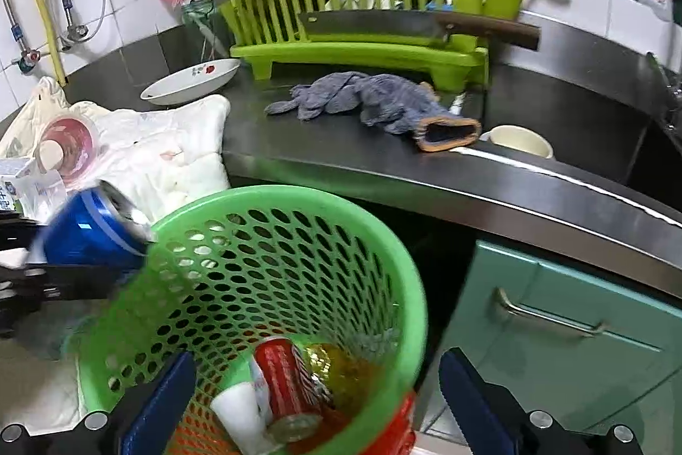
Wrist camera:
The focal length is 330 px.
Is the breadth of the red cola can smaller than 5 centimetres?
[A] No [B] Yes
A
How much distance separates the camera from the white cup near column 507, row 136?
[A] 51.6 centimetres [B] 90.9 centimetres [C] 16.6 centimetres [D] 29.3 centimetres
D
